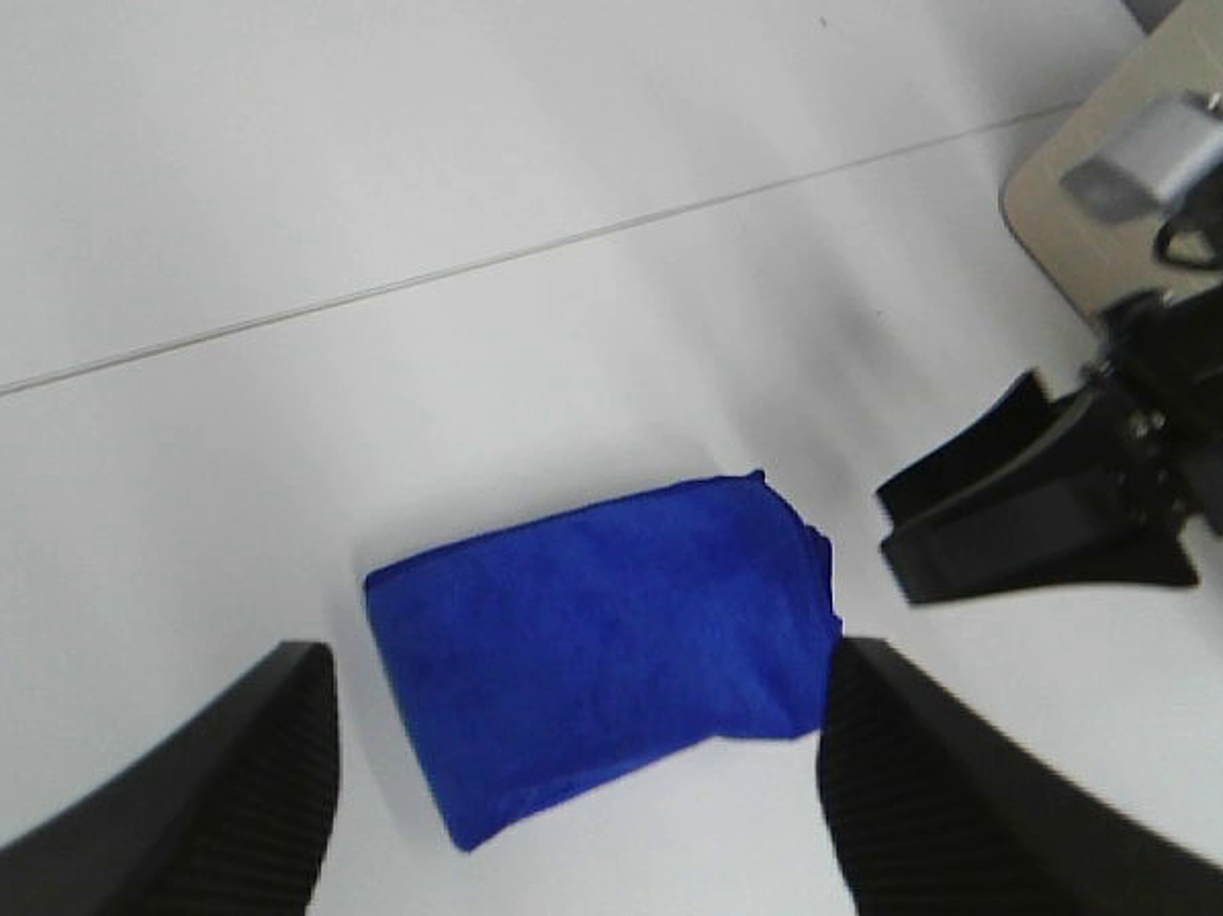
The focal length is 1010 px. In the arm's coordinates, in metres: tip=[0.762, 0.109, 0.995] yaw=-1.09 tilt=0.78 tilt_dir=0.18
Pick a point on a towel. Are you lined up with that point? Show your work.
Towel: pixel (594, 643)
Where the gripper would land if lowered straight down: (339, 798)
Offset right in the picture ≈ 0.083 m
Offset up in the picture ≈ 0.055 m
Picture right, in the arm's axes = (cos(yaw), sin(yaw)) = (cos(-1.09), sin(-1.09)) = (0.462, -0.887)
Picture up, in the arm's axes = (-sin(yaw), cos(yaw)) = (0.887, 0.462)
Move = offset right × picture right + offset up × picture up = 0.083 × (0.462, -0.887) + 0.055 × (0.887, 0.462) = (0.087, -0.048) m
Target = tip + move = (0.762, 0.109) + (0.087, -0.048) = (0.849, 0.061) m
Distance to move = √(0.087² + (-0.048)²) = 0.099 m
Lined up (within 0.02 m)? 0.099 ≥ 0.02, so no
